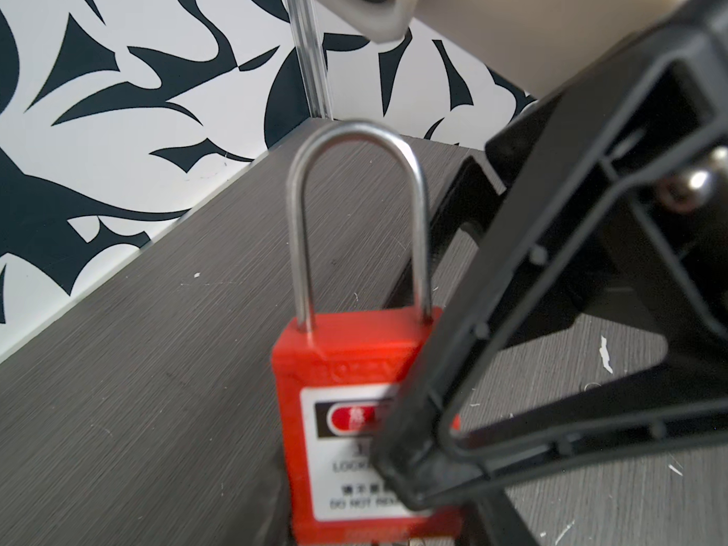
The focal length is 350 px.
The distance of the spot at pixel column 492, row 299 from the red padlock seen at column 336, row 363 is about three centimetres.
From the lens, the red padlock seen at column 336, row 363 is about seven centimetres away.
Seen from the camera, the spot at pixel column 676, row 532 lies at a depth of twenty-four centimetres.
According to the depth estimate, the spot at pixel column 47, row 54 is thirty-nine centimetres from the camera.
